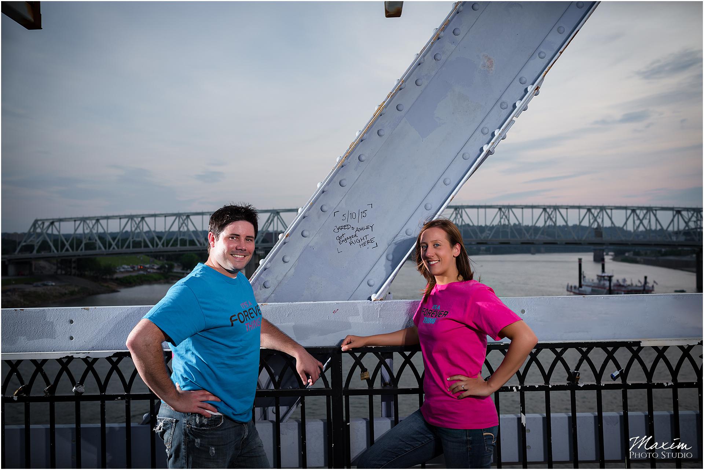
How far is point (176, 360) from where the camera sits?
2.22 meters

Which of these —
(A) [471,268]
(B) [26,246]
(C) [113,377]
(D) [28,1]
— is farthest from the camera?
(B) [26,246]

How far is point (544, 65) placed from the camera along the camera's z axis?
9.01 ft

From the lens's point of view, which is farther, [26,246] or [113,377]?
[26,246]

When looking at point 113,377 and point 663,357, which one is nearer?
point 663,357

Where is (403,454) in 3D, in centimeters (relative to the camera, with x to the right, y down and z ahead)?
(29, 125, 237)

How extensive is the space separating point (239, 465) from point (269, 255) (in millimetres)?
1254

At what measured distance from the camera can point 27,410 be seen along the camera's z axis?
2725 mm

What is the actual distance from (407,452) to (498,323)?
93 cm

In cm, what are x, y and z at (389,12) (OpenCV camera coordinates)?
(29, -168, 314)

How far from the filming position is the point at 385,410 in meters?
3.35

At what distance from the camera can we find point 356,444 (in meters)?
3.02

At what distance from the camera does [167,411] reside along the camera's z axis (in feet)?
6.98

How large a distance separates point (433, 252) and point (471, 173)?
29.2 inches

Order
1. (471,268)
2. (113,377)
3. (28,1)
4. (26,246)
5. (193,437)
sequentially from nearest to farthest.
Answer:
1. (193,437)
2. (471,268)
3. (28,1)
4. (113,377)
5. (26,246)

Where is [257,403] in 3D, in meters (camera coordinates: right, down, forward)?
(-0.67, 1.20, 2.96)

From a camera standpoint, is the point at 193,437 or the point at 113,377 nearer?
the point at 193,437

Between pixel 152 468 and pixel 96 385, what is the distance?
31847mm

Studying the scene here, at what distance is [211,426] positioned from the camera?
6.99 ft

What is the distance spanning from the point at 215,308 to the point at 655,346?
288 cm

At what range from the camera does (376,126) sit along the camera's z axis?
281 cm

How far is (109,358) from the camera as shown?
282 cm

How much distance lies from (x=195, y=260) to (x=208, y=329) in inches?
2693
